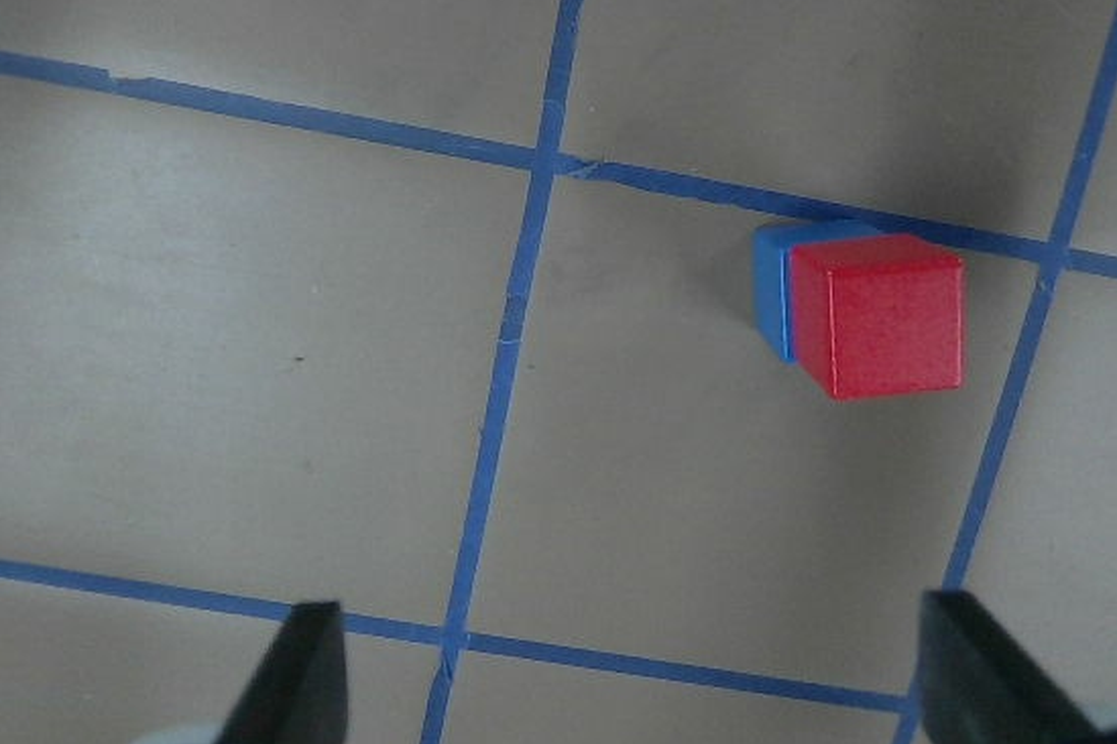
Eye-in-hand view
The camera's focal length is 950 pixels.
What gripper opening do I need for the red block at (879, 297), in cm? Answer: 6.1
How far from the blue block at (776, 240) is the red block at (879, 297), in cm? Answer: 7.2
